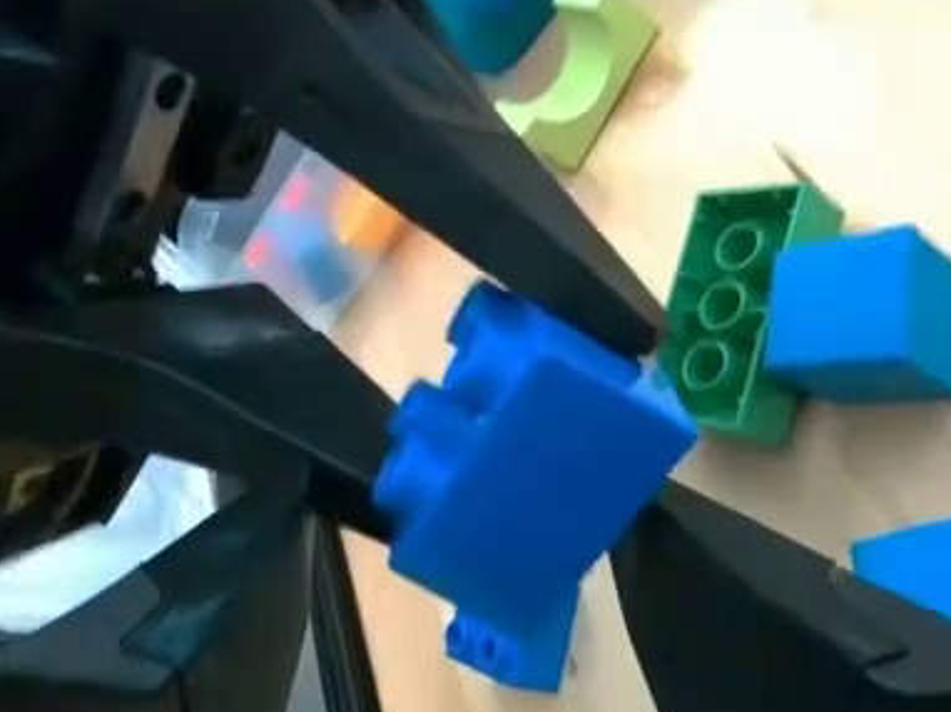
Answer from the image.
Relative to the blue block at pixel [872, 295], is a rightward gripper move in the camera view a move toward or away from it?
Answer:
Toward
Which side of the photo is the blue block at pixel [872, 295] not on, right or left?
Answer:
Left
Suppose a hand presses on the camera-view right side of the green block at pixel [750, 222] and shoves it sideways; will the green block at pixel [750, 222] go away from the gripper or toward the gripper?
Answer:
Toward the gripper
